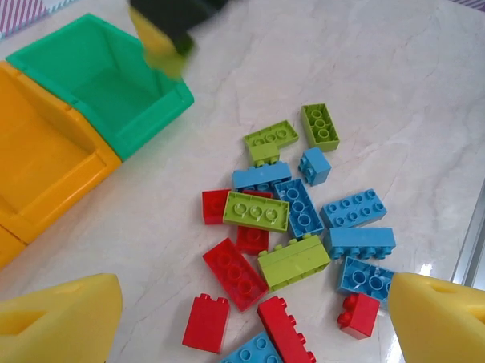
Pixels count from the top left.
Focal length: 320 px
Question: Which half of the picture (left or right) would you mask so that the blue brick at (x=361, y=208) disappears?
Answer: right

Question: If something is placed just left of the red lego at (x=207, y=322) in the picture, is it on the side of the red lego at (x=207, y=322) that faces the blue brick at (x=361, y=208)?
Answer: no

